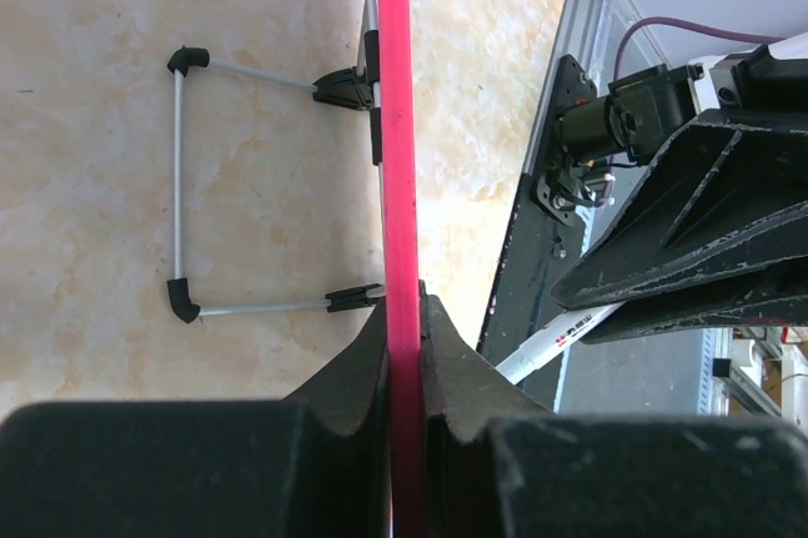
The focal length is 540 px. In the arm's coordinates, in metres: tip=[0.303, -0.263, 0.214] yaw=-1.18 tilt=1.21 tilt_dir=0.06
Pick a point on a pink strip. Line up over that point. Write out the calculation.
Pink strip: at (395, 35)
Where the gripper would land: (177, 332)
Error right in the picture ~ -0.036 m (measured parallel to the ground, though from here the point appears right of the landing spot)
Error up in the picture ~ 0.049 m
Picture right, in the arm's axes = (cos(yaw), sin(yaw)) = (cos(-1.18), sin(-1.18)) = (0.381, -0.925)
Picture up, in the arm's axes = (-sin(yaw), cos(yaw)) = (0.925, 0.381)
Move = error right * picture right + error up * picture up = -0.036 * (0.381, -0.925) + 0.049 * (0.925, 0.381) = (0.032, 0.052) m
Goal = tip + move = (0.303, -0.263) + (0.032, 0.052) = (0.335, -0.211) m
Distance to move = sqrt(0.032**2 + 0.052**2) = 0.061 m
Lined up before moving (within 0.02 m)? 0.061 >= 0.02, so no
